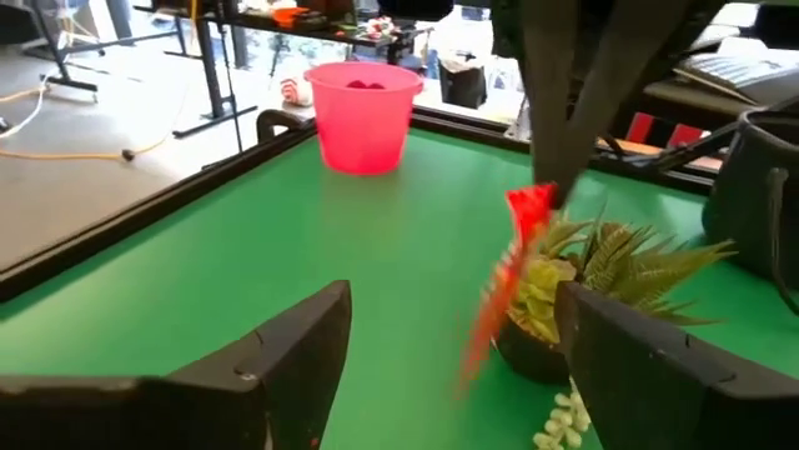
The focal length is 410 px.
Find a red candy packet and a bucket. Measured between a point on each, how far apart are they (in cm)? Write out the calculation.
Red candy packet: pixel (531, 199), depth ≈ 12.7 cm
Bucket: pixel (362, 113), depth ≈ 48.2 cm
Offset across the image ≈ 15.6 cm
Depth offset = 48.2 − 12.7 = 35.5 cm
Total distance = √(offset across the image² + depth offset²) = √(15.6² + 35.5²) = 38.8 cm
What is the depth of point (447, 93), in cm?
306.5
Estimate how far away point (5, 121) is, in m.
2.529
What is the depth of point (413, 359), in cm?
29.6
